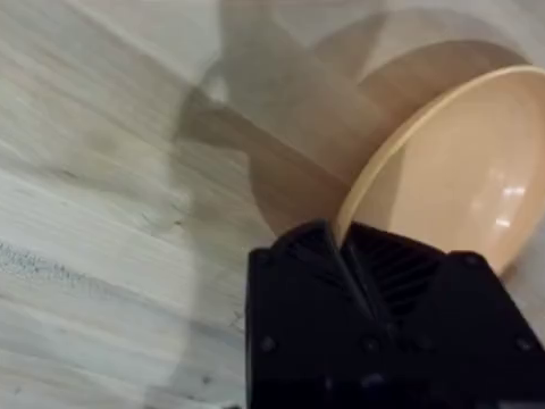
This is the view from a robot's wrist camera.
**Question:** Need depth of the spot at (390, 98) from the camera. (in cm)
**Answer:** approx. 23.2 cm

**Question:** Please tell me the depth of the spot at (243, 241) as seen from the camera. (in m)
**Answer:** approx. 0.266 m

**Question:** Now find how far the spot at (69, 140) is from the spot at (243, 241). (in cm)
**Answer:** approx. 11.9 cm

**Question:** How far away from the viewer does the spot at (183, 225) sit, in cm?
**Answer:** approx. 24.9 cm

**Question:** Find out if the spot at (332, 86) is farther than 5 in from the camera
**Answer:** yes

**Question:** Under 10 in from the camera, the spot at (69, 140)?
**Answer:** yes

